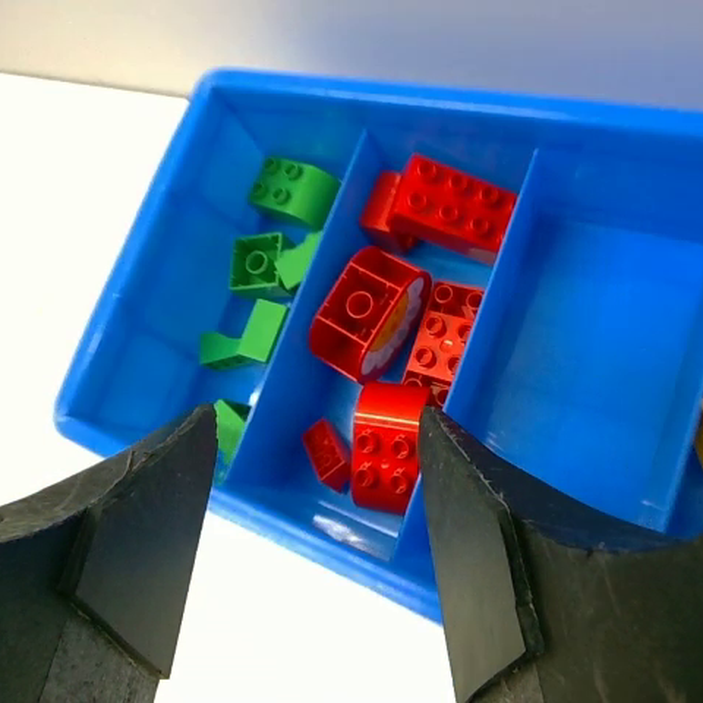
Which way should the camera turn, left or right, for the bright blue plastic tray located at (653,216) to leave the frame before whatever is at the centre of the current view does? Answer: left
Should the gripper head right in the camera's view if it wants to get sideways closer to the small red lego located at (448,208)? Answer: yes
